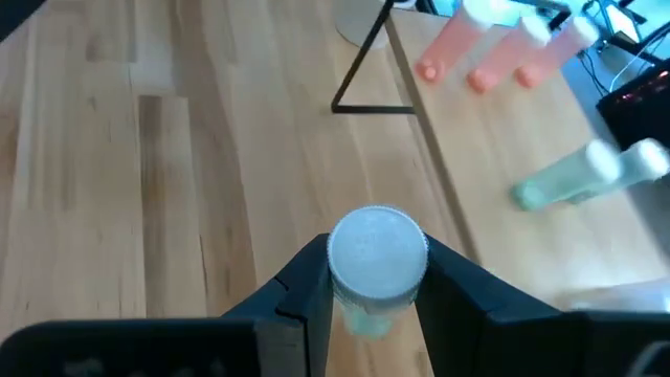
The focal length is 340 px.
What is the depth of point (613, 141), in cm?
228.0
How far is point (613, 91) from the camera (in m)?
2.319
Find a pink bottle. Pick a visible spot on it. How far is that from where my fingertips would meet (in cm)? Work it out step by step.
Where the fingertips would meet: at (374, 247), depth ≈ 10.9 cm
Pink bottle: at (529, 37), depth ≈ 24.4 cm
Ahead = object depth - fingertip depth = 24.4 - 10.9 = 13.5 cm
Right of the fingertips ≈ 12.5 cm
Down from the fingertips ≈ -12.9 cm
Distance = √(ahead² + right² + down²) = √(13.5² + 12.5² + (-12.9)²) = 22.5 cm
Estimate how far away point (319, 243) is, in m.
0.097
